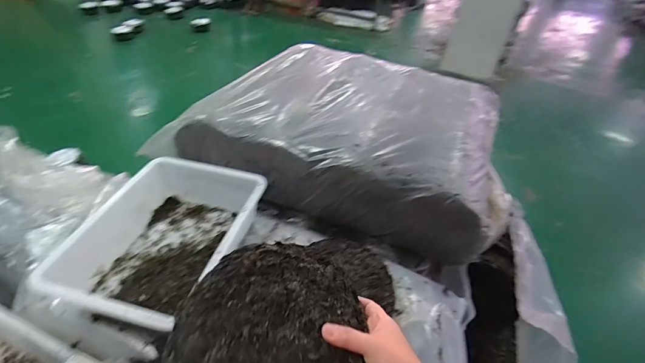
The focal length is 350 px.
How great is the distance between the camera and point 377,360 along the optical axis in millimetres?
378

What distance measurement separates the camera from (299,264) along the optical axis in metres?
0.426

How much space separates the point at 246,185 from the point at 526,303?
2.166 ft

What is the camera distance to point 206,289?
0.390 m

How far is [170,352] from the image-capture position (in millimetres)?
363

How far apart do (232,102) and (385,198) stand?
50.2cm

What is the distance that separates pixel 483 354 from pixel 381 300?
0.397 meters

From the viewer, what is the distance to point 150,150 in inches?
36.35

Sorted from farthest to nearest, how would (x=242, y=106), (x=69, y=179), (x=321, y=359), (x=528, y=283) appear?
(x=69, y=179) > (x=242, y=106) > (x=528, y=283) > (x=321, y=359)

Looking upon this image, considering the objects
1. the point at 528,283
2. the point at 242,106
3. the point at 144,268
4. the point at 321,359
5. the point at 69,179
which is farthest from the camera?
the point at 69,179

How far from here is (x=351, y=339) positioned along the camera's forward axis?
38.6cm

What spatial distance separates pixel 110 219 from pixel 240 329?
543 mm

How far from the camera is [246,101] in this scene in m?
0.990

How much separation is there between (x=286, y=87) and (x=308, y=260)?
73.6 cm

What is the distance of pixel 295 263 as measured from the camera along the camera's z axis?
42.5cm

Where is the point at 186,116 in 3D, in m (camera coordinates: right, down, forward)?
(-0.352, -0.167, 0.911)

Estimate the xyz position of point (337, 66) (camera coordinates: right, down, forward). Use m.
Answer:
(0.051, -0.380, 1.164)

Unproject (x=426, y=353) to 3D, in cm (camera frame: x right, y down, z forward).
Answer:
(18.5, 30.6, 62.7)

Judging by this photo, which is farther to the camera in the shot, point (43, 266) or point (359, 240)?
point (359, 240)

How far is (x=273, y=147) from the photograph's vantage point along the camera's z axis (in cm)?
82.0

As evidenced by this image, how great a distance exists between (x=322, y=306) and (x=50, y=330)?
0.552 metres

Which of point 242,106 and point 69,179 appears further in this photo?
point 69,179

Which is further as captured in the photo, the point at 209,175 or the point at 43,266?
the point at 209,175
